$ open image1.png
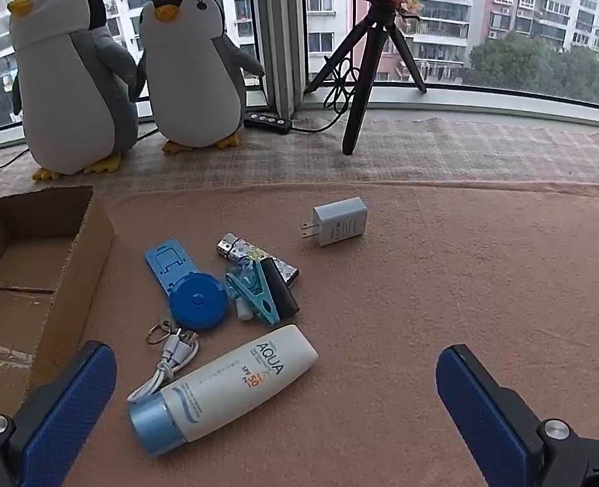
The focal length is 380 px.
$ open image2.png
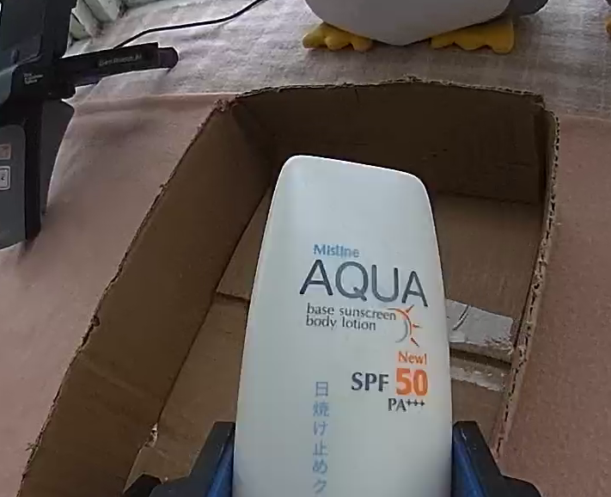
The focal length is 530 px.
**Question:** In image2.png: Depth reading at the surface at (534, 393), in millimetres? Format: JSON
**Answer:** {"result_mm": 192}

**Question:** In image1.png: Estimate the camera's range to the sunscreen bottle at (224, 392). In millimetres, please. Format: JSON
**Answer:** {"result_mm": 243}

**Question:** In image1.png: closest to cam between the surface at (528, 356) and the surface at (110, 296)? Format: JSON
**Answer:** {"result": "surface at (528, 356)"}

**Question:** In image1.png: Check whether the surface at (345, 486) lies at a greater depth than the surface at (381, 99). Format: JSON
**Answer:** {"result": false}

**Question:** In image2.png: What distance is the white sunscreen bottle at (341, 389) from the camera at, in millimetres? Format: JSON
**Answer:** {"result_mm": 101}

